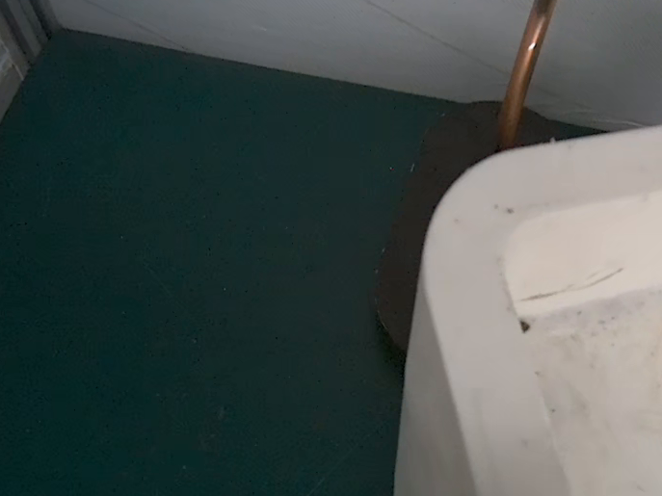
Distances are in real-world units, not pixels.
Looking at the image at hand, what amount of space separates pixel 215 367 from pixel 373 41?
0.260m

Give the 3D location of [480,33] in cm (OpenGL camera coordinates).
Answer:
(11.3, 14.6, -48.3)

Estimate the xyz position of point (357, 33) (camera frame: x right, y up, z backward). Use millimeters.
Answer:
(26, 148, -514)

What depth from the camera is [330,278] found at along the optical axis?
0.434 meters

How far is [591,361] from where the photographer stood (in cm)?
13.0

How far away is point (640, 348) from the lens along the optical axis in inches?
5.15

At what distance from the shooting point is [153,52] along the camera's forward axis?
559 mm

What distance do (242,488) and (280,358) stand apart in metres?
0.076

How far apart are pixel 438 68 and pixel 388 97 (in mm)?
44

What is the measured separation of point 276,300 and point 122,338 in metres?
0.091

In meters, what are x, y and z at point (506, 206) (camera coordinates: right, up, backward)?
(0.032, 0.007, -0.113)

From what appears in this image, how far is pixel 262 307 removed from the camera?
1.396 ft

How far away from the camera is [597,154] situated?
4.64 inches

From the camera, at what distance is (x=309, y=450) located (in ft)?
1.221

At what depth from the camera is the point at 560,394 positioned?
0.127 m

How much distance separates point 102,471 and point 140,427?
28 mm

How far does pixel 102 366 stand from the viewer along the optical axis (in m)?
0.412
